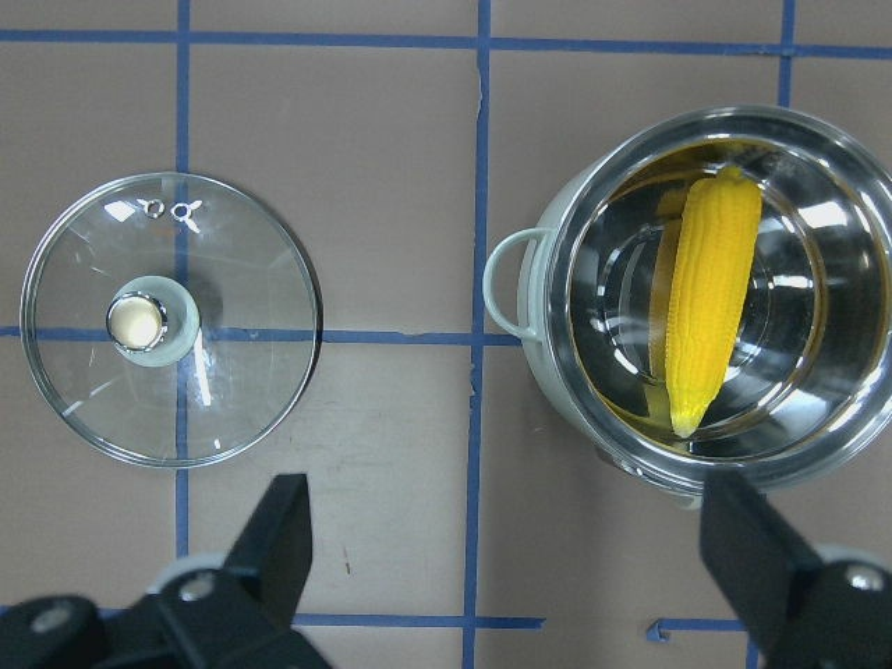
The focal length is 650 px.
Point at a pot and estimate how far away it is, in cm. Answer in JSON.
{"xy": [803, 403], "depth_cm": 44.0}
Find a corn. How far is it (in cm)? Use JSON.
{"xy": [722, 208], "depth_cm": 43.5}
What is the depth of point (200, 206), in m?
0.520
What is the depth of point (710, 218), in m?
0.437
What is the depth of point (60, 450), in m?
0.530
